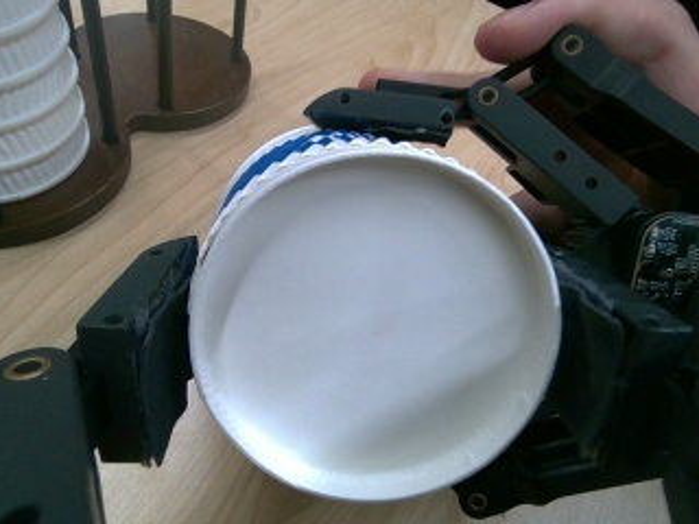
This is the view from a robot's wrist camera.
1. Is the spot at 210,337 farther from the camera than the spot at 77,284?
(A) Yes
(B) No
(B)
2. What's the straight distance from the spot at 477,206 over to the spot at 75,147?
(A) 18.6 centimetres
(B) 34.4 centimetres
(A)
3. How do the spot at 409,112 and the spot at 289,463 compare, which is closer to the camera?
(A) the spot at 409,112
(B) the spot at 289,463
(B)
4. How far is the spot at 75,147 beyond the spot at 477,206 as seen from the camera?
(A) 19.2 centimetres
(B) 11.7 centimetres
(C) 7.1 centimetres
(B)
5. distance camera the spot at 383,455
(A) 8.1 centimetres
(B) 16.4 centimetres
(A)
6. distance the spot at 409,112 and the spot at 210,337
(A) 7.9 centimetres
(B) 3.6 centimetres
(A)
